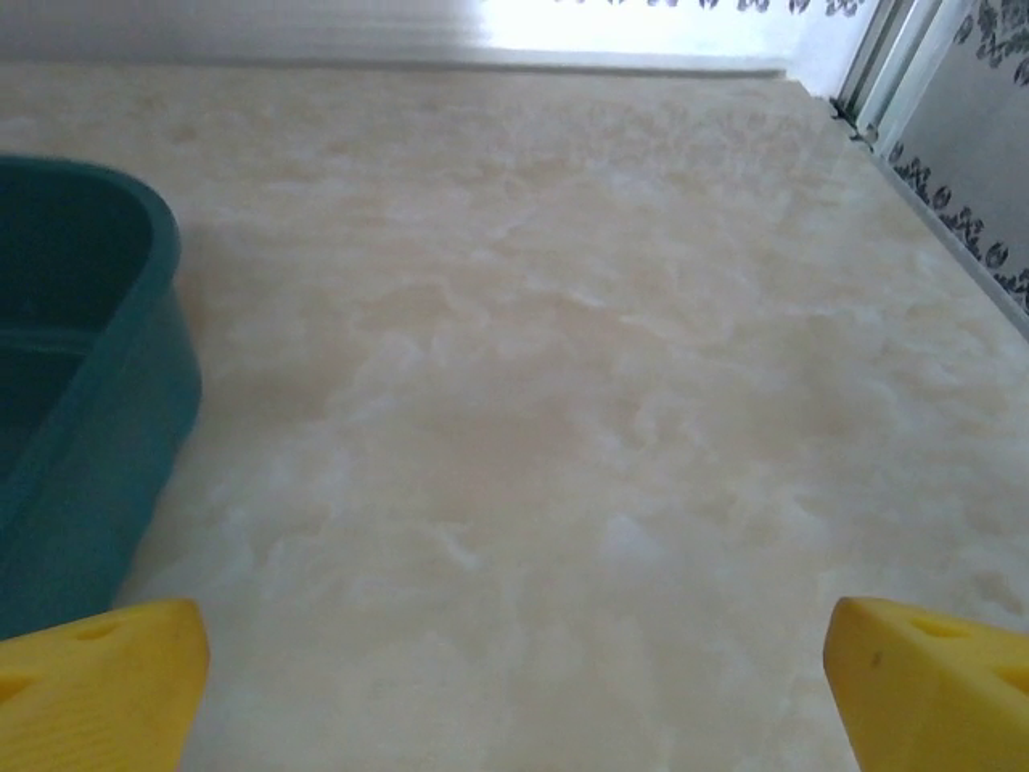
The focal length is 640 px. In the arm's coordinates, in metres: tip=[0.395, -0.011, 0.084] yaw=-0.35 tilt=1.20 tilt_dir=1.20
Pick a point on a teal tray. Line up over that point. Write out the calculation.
Teal tray: at (113, 386)
Going straight down, the gripper lands at: (502, 757)
Gap right in the picture ≈ -0.086 m
Gap up in the picture ≈ 0.056 m
Picture right, in the arm's axes = (cos(yaw), sin(yaw)) = (cos(-0.35), sin(-0.35)) = (0.939, -0.343)
Picture up, in the arm's axes = (-sin(yaw), cos(yaw)) = (0.343, 0.939)
Move = gap right × picture right + gap up × picture up = -0.086 × (0.939, -0.343) + 0.056 × (0.343, 0.939) = (-0.062, 0.082) m
Target = tip + move = (0.395, -0.011) + (-0.062, 0.082) = (0.333, 0.071) m
Length of the move = √((-0.062)² + 0.082²) = 0.103 m
Lined up before moving (within 0.02 m)? 0.103 ≥ 0.02, so no
